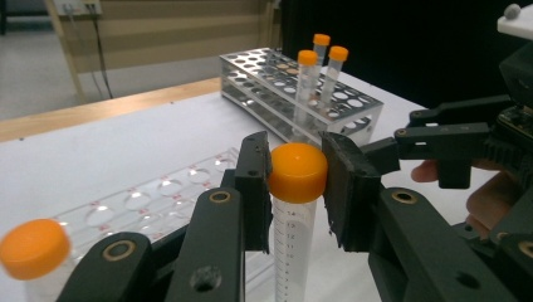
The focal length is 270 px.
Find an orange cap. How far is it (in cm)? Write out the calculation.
Location: (35, 244)
Edge pixels: (21, 224), (46, 273)
Size in the image = √((46 - 21)² + (273 - 224)²) = 55 px
Physical size ≈ 2.2 cm
Distance from the camera = focal length · physical size / size in the image = 270 · 2.2 / 55 = 10.8 cm
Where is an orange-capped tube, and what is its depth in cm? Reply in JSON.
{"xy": [297, 179], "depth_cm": 8.9}
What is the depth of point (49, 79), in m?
2.06
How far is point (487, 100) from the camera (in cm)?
16.8
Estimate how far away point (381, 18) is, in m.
1.07
